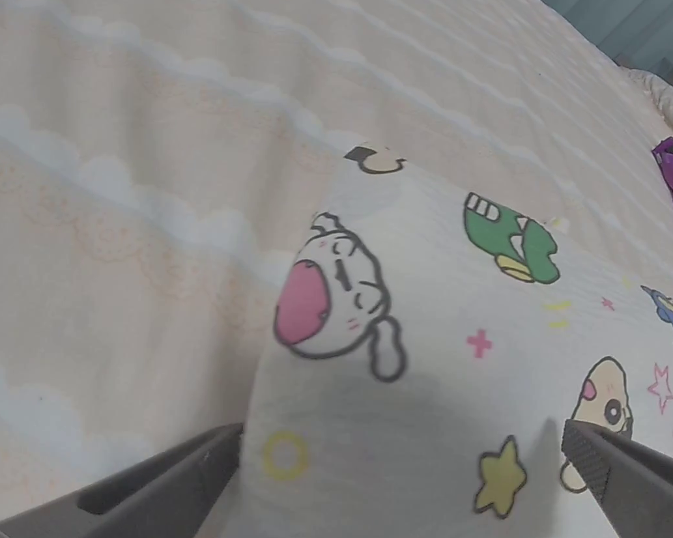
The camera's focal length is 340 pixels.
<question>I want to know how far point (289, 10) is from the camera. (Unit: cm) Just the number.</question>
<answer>19.9</answer>
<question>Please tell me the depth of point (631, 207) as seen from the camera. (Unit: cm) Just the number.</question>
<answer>26.7</answer>
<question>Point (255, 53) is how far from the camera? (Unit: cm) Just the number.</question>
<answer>16.7</answer>
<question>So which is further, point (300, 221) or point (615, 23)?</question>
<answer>point (615, 23)</answer>
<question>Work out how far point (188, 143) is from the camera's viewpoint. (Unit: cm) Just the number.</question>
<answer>13.0</answer>
